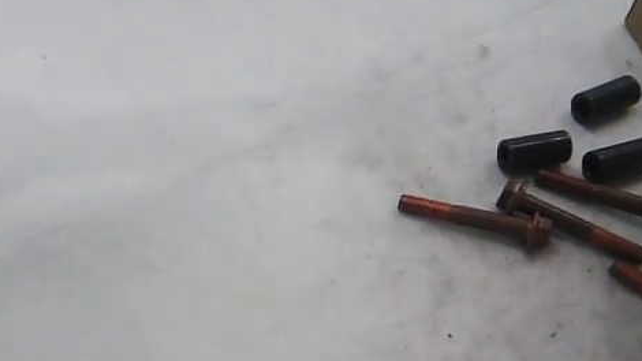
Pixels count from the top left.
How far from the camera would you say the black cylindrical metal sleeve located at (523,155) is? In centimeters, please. 35.2 cm or so.
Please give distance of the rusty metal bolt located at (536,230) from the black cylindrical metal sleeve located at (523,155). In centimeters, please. ~4.8 cm
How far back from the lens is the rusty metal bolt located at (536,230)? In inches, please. Somewhere near 12.9 in.
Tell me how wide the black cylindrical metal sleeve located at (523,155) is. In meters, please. Around 0.019 m across.
